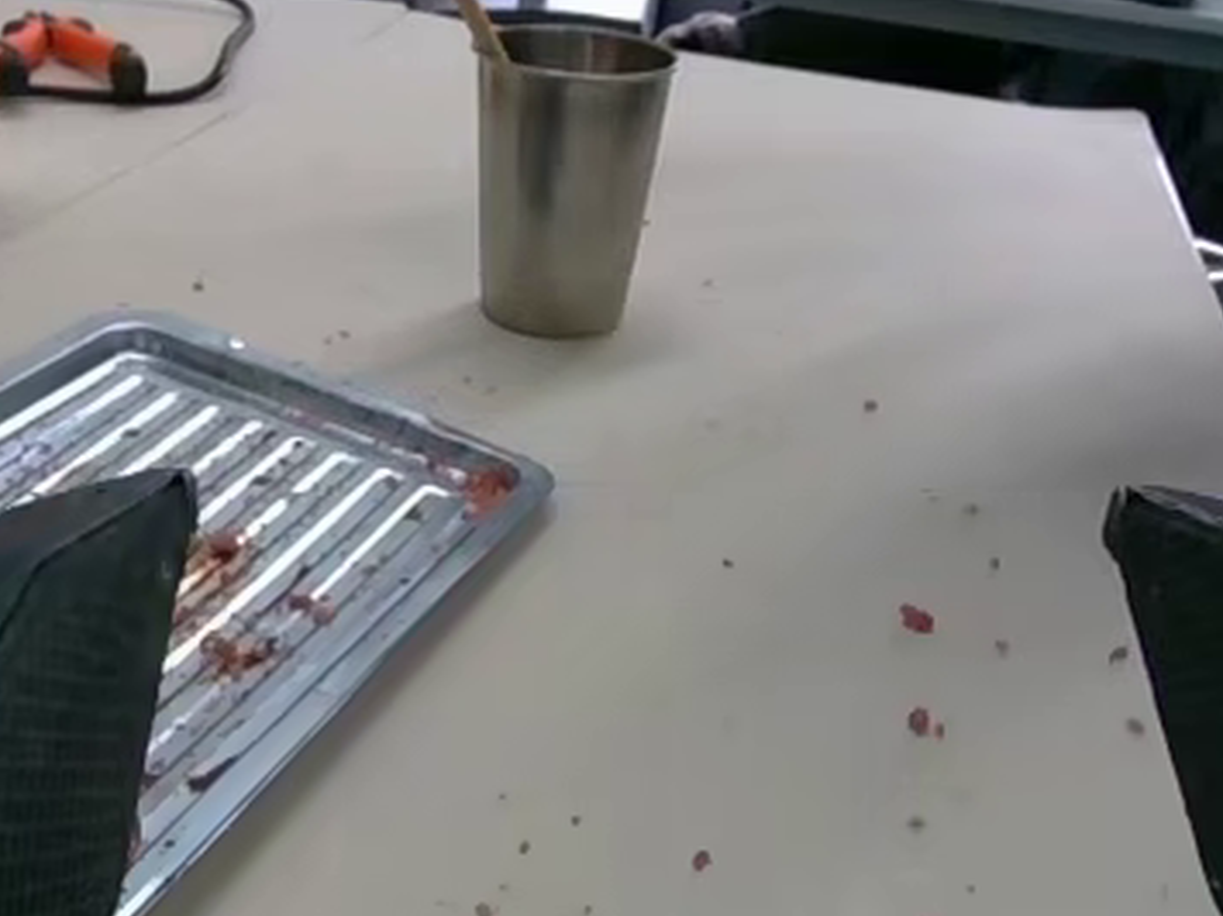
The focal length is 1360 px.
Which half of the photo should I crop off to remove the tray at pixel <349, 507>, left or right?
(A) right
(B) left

B

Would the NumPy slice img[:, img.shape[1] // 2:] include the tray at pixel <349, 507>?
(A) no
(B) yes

A

